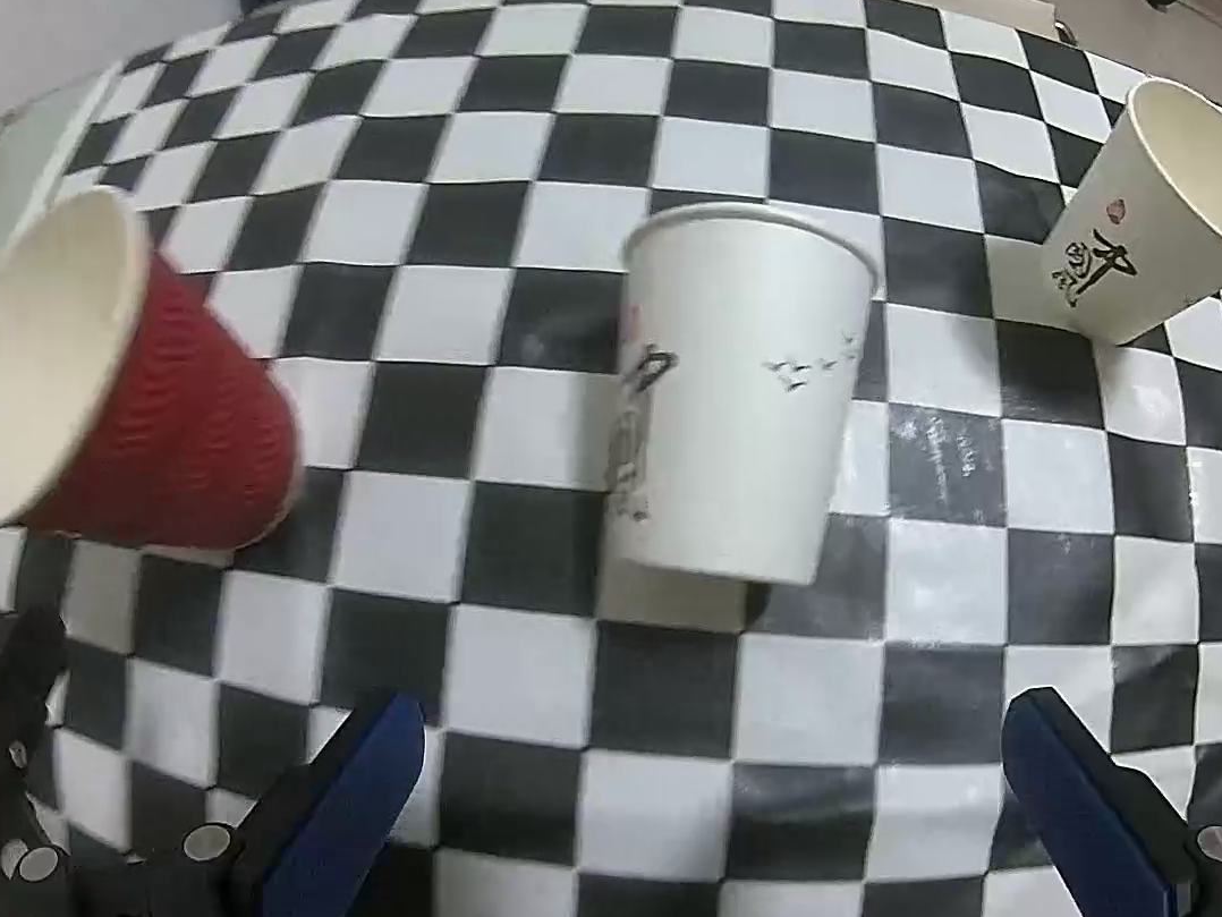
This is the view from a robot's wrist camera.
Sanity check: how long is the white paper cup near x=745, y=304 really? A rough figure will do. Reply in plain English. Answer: Estimated 9 centimetres.
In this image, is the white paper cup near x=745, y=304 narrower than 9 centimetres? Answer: yes
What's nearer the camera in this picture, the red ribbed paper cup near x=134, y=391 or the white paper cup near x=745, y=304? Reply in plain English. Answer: It looks like the red ribbed paper cup is nearer.
